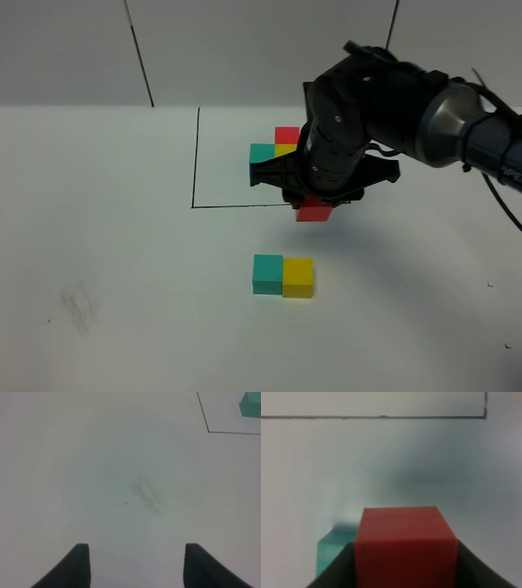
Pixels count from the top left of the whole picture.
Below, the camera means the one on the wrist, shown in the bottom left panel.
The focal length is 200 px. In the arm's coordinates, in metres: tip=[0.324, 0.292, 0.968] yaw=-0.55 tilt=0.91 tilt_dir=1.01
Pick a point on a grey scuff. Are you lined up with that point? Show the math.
Grey scuff: pixel (144, 494)
Spot straight below the gripper: (128, 584)
Error right in the picture ~ 0.025 m
Error up in the picture ~ 0.127 m
Picture right, in the arm's axes = (cos(yaw), sin(yaw)) = (cos(-0.55), sin(-0.55)) = (0.853, -0.523)
Picture up, in the arm's axes = (-sin(yaw), cos(yaw)) = (0.523, 0.853)
Move = error right * picture right + error up * picture up = 0.025 * (0.853, -0.523) + 0.127 * (0.523, 0.853) = (0.088, 0.095) m
Goal = tip + move = (0.324, 0.292) + (0.088, 0.095) = (0.412, 0.387) m
Distance to move = sqrt(0.088**2 + 0.095**2) = 0.129 m
Lined up (within 0.02 m)? 0.129 >= 0.02, so no
